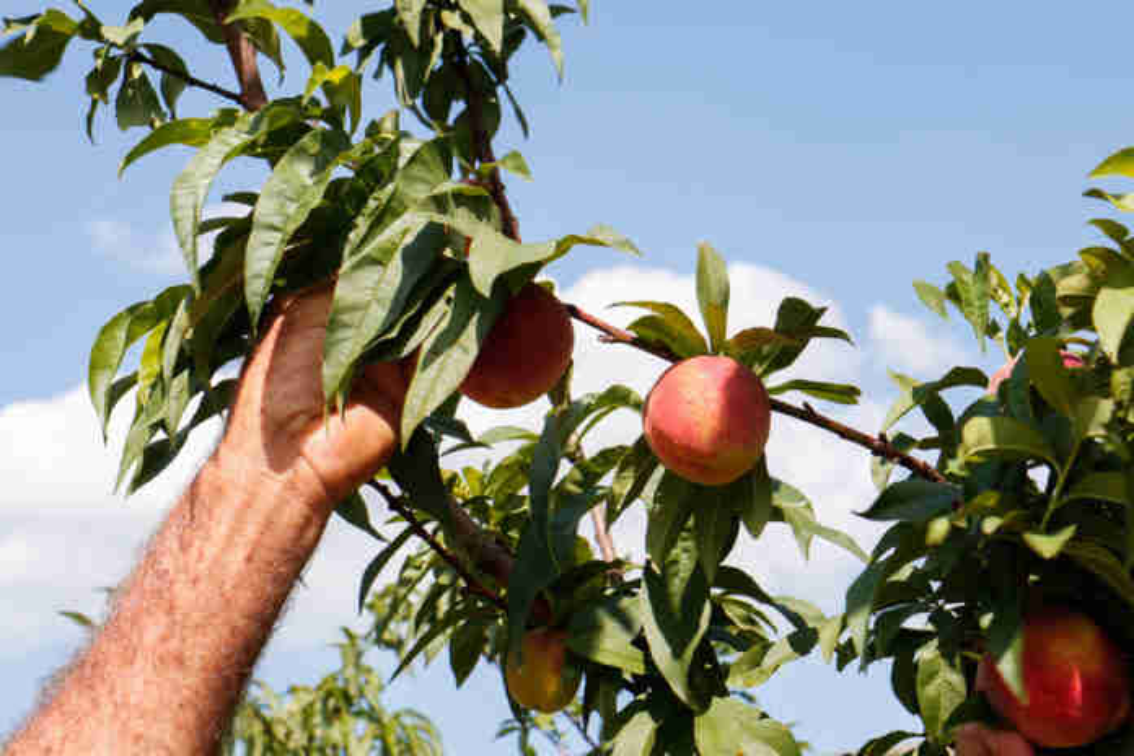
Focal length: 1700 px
<question>the red peach at [707, 419] how wide
I need it in centimeters. Just the number.</question>
<answer>6.7</answer>
<question>Any idea how wide the thin twig at [776, 406] is (centimeters)? Just the number.</question>
<answer>0.5</answer>
<question>Estimate, in the real 3D scene, the distance from the red peach at [707, 419] to the green leaf at [287, 207]. I need it in centimeters. Just the number.</question>
<answer>24.4</answer>
